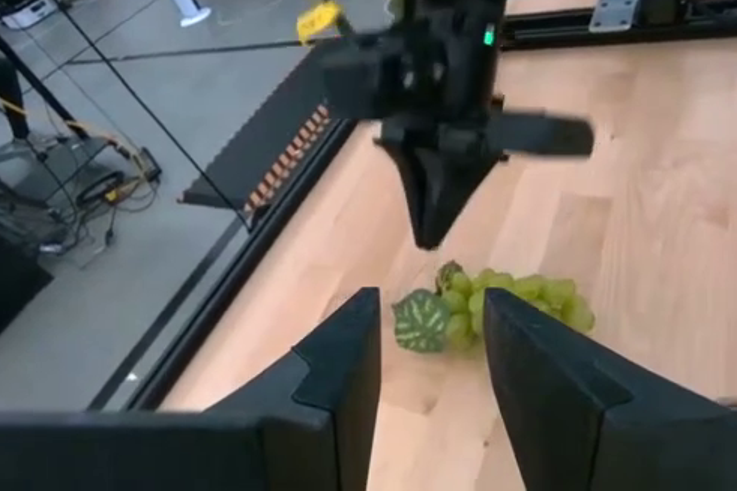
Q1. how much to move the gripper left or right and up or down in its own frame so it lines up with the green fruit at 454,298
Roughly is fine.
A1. Right by 4 centimeters / down by 13 centimeters.

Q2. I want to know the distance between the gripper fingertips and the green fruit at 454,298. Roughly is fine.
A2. 28 centimeters.

